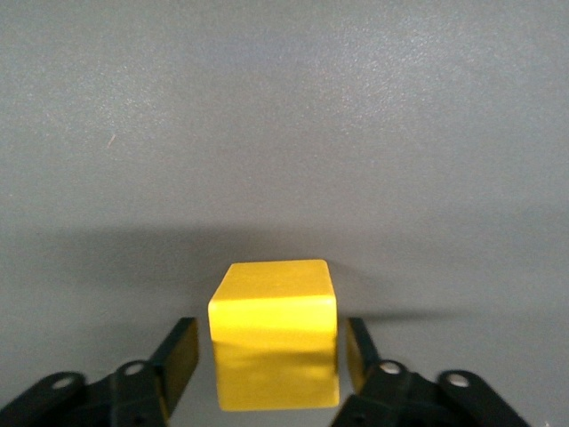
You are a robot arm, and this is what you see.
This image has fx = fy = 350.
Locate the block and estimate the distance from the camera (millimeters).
(273, 342), 131 mm
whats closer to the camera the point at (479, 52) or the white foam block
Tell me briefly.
I can't answer that: there isn't a white foam block in the photo.
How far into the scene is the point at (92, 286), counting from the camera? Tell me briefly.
185 mm, roughly.
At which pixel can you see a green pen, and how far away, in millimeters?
I can't tell, because I don't see any green pen.
